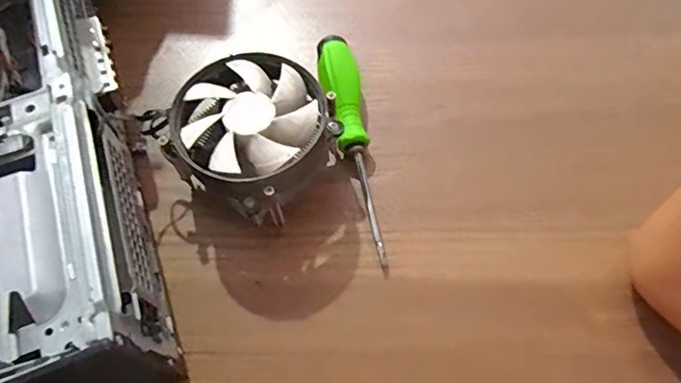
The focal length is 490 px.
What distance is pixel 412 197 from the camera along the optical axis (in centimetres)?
34.6

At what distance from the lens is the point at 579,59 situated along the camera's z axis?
0.396 metres

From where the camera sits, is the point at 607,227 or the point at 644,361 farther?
the point at 607,227

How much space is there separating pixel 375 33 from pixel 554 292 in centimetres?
25.0

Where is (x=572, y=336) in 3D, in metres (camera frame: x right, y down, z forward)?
(0.140, 0.087, 0.298)

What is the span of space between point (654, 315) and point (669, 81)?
0.609 feet

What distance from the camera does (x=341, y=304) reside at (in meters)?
0.313

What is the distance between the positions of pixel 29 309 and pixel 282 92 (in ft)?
0.593

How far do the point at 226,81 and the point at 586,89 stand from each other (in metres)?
0.272

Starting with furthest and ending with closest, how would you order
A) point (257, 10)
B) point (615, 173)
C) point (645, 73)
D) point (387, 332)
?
point (257, 10) > point (645, 73) > point (615, 173) > point (387, 332)

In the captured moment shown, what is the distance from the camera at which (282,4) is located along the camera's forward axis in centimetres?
43.8

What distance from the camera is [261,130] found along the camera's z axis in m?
0.297

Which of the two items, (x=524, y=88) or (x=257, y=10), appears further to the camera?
(x=257, y=10)

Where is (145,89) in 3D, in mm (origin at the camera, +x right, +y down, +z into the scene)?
(-157, -82, 396)

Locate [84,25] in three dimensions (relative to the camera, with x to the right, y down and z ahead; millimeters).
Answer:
(-180, -117, 347)

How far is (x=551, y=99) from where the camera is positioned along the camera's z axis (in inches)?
14.91

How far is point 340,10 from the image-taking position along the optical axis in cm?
42.9

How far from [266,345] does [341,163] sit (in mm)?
136

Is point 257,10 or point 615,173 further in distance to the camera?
point 257,10

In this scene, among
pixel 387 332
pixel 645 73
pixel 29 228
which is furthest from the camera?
pixel 645 73

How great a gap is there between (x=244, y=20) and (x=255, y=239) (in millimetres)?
211

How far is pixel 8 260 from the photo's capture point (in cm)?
25.6

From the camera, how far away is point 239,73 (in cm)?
32.1
